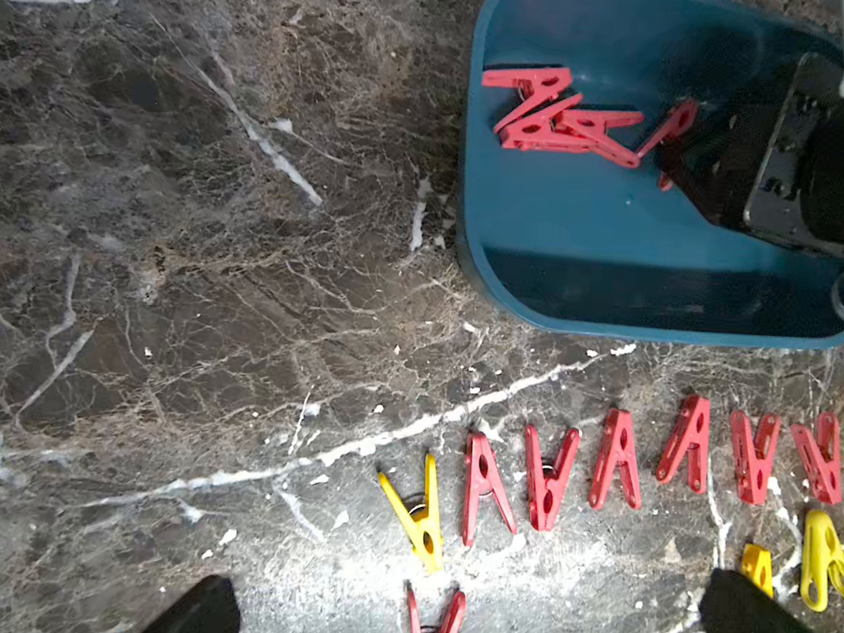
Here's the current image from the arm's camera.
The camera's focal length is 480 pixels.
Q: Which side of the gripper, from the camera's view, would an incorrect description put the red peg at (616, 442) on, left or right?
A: left
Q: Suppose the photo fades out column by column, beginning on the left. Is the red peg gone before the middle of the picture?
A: no
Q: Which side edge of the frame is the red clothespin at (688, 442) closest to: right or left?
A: right
